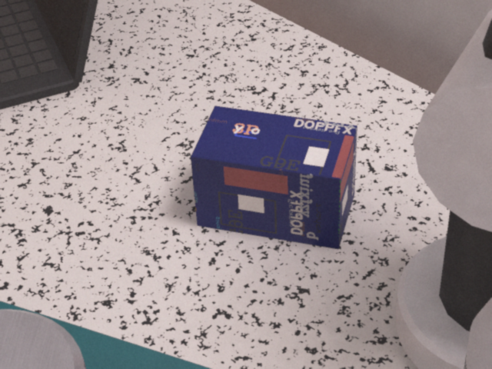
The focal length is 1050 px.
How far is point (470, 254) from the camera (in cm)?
67.2
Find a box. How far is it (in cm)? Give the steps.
Position in the image: (274, 176)
Edges: (191, 165), (354, 188)
Span in the image = √((354 - 191)² + (188 - 165)²) = 165 px
Actual span ≈ 13.6 cm
Depth = focal length · actual span / span in the image = 1050 · 13.6 / 165 = 86.5 cm
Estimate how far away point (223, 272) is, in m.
0.811
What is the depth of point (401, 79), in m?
0.985
